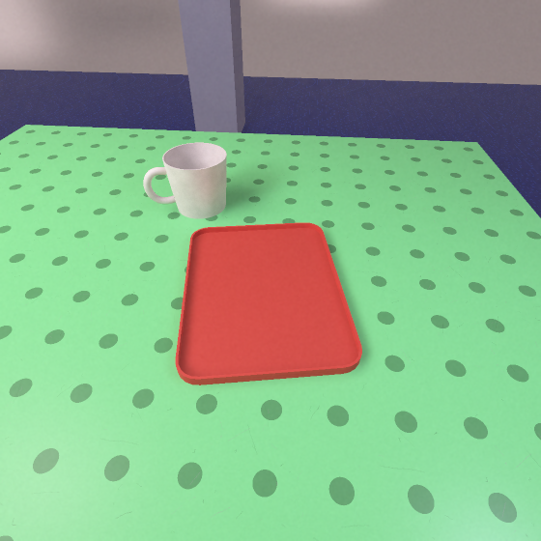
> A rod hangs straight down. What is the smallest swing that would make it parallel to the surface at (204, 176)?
4°.
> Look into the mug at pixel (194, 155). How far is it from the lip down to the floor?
7.0cm.
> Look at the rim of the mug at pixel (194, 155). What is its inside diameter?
8.1cm.
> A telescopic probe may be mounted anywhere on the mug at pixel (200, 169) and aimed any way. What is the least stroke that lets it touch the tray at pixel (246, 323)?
3.5cm.
